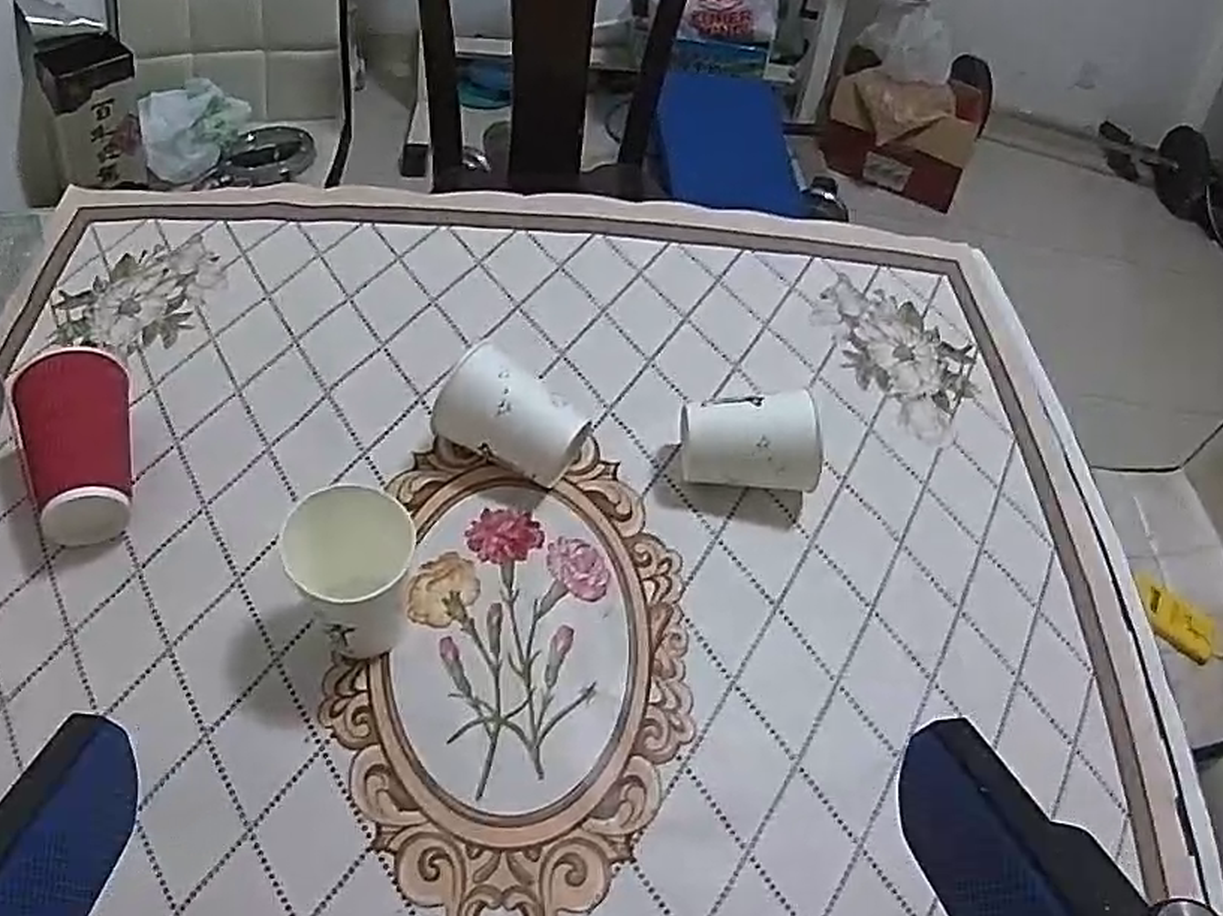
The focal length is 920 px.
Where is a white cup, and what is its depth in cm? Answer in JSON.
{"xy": [352, 533], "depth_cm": 48.8}
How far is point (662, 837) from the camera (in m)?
0.471
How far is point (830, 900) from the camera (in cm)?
44.7
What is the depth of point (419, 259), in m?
0.765
